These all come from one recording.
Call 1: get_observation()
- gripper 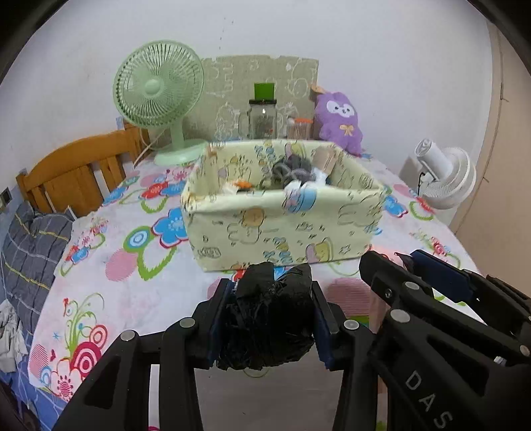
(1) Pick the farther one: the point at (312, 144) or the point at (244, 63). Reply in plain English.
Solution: It would be the point at (244, 63).
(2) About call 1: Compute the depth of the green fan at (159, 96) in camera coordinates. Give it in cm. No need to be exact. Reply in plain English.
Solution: I'd say 34cm.
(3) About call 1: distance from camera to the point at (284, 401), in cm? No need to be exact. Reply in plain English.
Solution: Approximately 11cm.
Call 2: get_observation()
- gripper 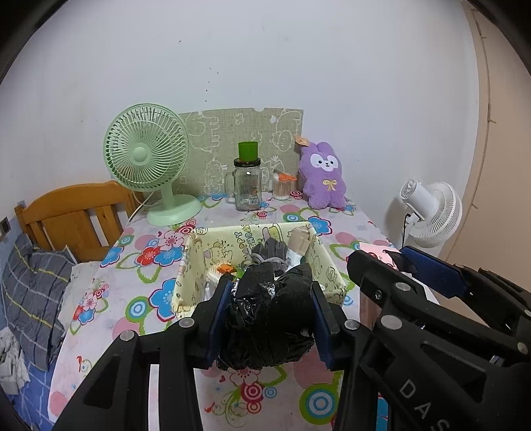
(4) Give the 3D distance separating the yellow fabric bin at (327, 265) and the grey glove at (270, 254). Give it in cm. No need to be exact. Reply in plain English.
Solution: Around 9cm.
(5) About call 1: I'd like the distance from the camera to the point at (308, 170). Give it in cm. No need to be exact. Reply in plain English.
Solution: I'd estimate 27cm.
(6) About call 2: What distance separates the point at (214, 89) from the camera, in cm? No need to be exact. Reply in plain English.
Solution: The point at (214, 89) sits about 52cm away.
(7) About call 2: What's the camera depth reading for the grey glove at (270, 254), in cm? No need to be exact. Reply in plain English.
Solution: Roughly 30cm from the viewpoint.
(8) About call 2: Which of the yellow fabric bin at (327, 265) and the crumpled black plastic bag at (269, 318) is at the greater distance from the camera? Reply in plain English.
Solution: The yellow fabric bin is farther.
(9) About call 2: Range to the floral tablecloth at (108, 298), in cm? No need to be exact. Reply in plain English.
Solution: It's 28cm away.
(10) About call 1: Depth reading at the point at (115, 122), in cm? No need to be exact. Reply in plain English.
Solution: It's about 52cm away.
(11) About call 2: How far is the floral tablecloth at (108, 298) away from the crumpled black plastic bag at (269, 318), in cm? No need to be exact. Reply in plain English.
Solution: Just about 37cm.
